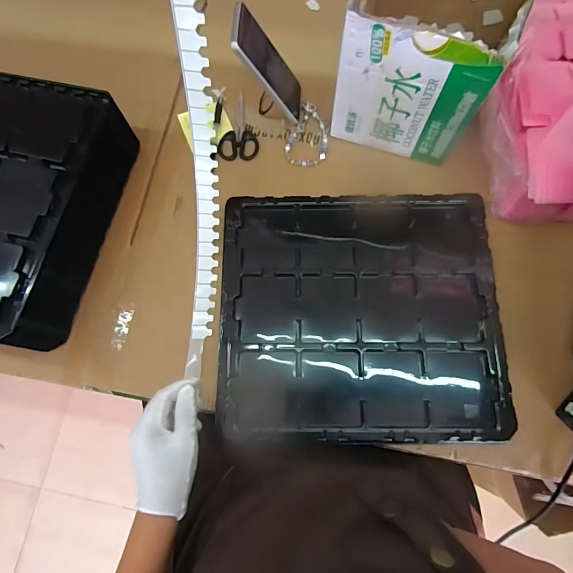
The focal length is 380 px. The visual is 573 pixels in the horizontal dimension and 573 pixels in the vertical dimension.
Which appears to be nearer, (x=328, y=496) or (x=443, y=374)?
(x=328, y=496)

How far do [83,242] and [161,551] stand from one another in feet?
1.272

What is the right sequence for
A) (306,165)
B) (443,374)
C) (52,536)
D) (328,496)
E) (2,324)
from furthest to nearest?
(52,536), (306,165), (443,374), (2,324), (328,496)

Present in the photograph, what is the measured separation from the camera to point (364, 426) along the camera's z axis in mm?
479

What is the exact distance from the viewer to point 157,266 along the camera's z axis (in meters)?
0.558

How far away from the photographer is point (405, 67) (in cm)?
45.1

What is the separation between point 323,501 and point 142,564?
0.610 feet

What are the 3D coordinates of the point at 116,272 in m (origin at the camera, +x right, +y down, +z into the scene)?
(-0.249, -0.021, 0.558)

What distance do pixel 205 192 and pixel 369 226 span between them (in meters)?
0.237

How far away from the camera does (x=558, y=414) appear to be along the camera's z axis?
1.601 ft

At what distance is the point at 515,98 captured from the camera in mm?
490

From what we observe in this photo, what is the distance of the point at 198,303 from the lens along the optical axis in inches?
21.36

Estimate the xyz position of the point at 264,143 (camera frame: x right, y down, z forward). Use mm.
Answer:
(-35, -228, 608)

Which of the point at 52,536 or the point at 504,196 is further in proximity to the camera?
the point at 52,536

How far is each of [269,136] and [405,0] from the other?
0.255 meters

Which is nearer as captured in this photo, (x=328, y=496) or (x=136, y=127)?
(x=328, y=496)

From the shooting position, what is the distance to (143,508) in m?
0.389

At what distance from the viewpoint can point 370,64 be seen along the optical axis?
460 millimetres

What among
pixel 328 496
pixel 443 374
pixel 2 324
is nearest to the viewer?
pixel 328 496

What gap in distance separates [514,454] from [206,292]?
45.6 centimetres

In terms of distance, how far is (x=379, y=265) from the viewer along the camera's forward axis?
53.8 centimetres

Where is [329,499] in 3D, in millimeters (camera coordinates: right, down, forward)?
(42, 206, 369)

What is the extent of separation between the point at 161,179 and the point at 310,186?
234 mm
